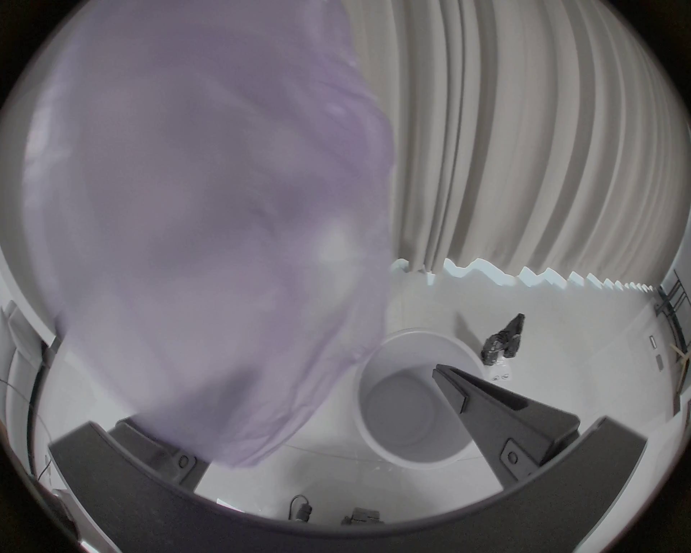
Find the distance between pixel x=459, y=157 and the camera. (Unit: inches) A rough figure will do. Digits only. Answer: 17
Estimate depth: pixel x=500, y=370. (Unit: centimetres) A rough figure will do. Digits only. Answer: 39
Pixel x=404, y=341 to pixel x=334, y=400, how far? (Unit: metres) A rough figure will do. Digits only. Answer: 0.28
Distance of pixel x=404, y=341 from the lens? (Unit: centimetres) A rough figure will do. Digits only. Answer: 33
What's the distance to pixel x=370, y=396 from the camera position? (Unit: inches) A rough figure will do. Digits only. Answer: 17
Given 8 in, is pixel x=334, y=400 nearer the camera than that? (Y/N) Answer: N
